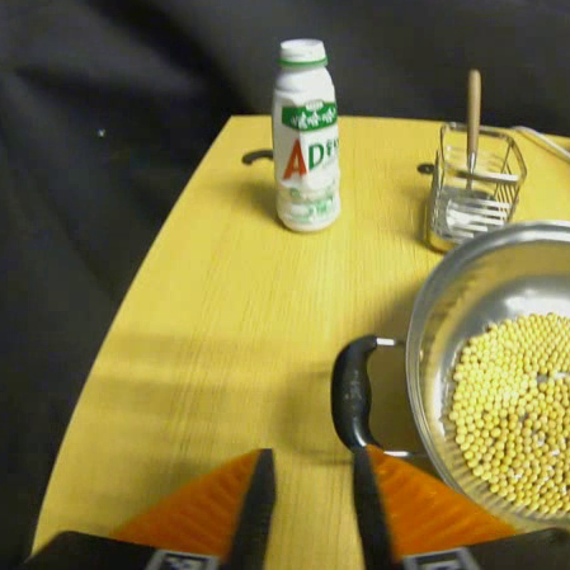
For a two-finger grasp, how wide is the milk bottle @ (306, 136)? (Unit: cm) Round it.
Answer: It measures about 5 centimeters.
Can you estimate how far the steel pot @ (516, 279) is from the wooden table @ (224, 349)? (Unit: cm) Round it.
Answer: Somewhere around 24 centimeters.
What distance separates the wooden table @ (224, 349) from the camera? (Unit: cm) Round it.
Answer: Its depth is about 30 centimeters.
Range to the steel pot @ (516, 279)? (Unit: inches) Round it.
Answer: It's 12 inches away.
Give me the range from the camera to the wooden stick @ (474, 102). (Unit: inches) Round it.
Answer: The wooden stick @ (474, 102) sits about 14 inches away.
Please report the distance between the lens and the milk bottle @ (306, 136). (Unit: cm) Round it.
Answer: About 31 centimeters from the camera.
